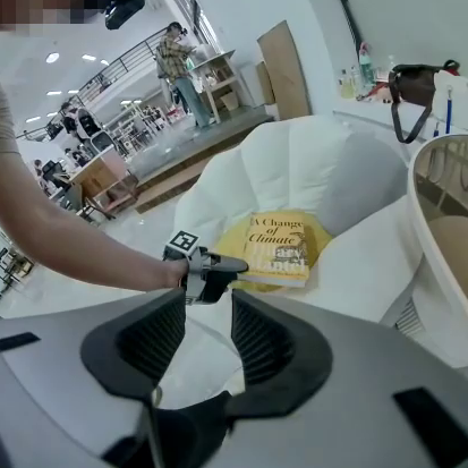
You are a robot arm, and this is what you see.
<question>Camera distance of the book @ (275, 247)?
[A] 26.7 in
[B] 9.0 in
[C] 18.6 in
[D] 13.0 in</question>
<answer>[C]</answer>
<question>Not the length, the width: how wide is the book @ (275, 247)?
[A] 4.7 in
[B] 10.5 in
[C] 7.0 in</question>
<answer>[C]</answer>
